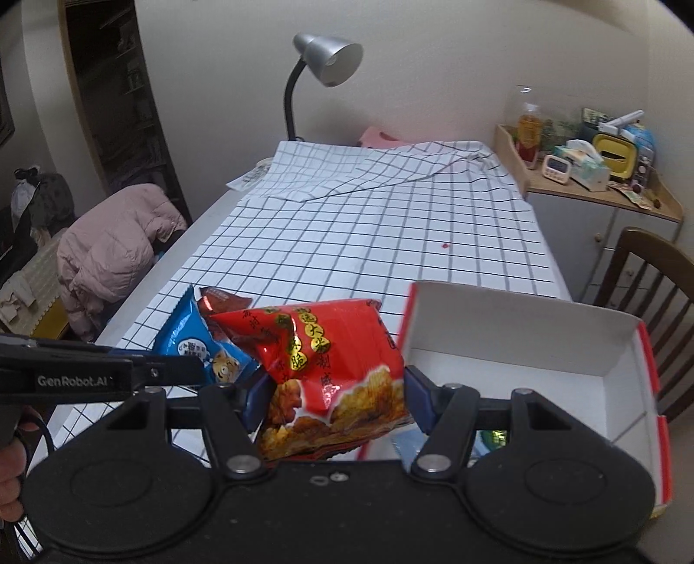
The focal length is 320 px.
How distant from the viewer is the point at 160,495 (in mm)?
42

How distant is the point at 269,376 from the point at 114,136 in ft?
12.167

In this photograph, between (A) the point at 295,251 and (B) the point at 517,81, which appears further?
(B) the point at 517,81

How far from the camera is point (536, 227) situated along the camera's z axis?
57.3cm

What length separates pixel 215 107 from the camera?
1.002 metres

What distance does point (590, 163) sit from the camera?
1.998 feet

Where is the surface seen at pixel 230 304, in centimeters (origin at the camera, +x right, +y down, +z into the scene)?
(-16.4, 1.4, 45.8)

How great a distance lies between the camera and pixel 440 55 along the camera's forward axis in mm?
757

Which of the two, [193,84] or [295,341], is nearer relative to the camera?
[295,341]

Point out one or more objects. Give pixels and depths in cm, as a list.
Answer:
- red bag [330, 373]: 12.2 cm

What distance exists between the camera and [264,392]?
0.375 ft

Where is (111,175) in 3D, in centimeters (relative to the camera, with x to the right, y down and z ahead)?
(-242.5, -126.7, 260.0)

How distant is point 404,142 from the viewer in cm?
98.5

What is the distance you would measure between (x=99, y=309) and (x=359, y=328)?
1.230 metres

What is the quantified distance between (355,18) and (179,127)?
0.806 meters

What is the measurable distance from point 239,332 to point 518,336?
1.039 ft

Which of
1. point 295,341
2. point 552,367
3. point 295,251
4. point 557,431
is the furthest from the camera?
point 295,251

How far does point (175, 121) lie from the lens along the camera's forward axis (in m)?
1.060
